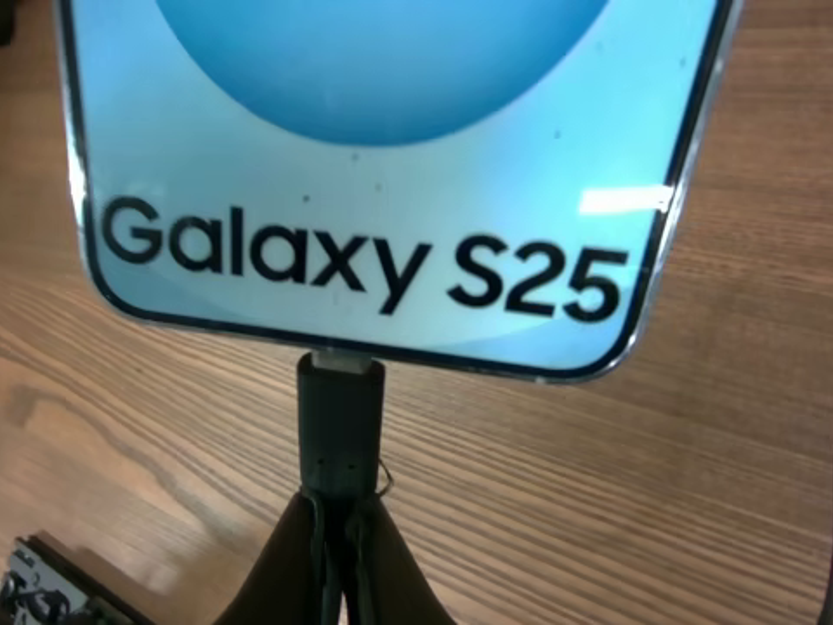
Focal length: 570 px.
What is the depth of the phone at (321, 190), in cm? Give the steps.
Physical span ≈ 6.7 cm
Edges: (72, 190), (684, 190)
Span in pixels = 684 − 72 = 612 px
Distance from the camera = focal length × physical span ÷ span in pixels = 570 × 6.7 ÷ 612 = 6.2 cm
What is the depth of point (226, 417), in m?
0.457
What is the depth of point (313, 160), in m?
0.061
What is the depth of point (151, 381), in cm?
50.5
